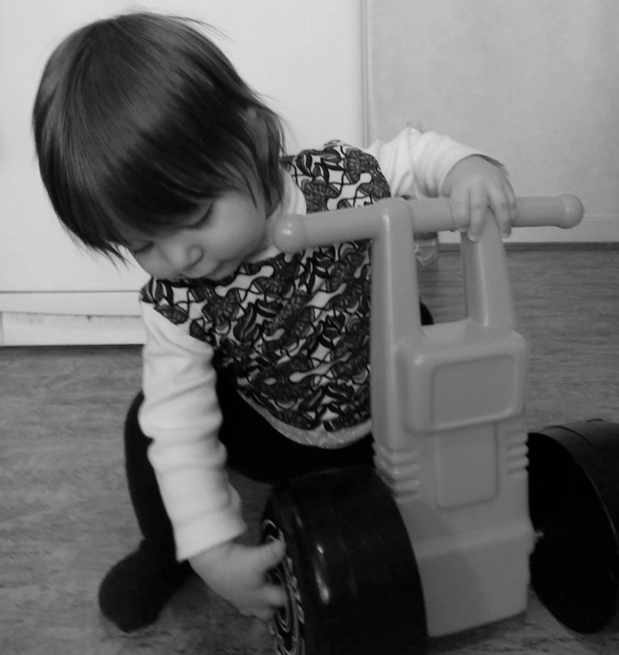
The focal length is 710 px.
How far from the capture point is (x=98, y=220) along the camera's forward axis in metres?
0.46

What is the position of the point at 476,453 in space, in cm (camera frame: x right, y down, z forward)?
(12, 9, 50)

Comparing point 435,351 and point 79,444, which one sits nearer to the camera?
point 435,351

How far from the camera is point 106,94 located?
451 millimetres

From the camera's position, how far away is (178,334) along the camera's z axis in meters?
0.56

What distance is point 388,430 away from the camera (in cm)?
49

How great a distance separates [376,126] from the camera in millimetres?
1574

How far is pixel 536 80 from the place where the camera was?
1521mm

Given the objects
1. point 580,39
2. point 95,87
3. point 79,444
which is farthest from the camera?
point 580,39

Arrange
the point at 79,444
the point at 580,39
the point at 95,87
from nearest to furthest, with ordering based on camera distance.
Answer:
1. the point at 95,87
2. the point at 79,444
3. the point at 580,39

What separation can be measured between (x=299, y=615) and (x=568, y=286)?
105 cm

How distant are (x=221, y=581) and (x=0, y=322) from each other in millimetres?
786

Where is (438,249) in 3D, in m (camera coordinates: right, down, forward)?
(0.28, -0.17, 1.53)

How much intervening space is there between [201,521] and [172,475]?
4cm

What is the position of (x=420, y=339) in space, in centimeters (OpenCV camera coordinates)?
(7, 1, 48)

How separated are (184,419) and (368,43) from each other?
119 cm

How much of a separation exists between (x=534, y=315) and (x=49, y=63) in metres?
0.94

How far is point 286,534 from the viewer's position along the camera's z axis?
474 mm

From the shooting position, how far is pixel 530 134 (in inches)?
61.6

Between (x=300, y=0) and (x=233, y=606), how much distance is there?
748 millimetres

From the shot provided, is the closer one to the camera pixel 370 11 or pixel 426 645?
pixel 426 645

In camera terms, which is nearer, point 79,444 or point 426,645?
point 426,645

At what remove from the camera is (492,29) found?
1.49 metres
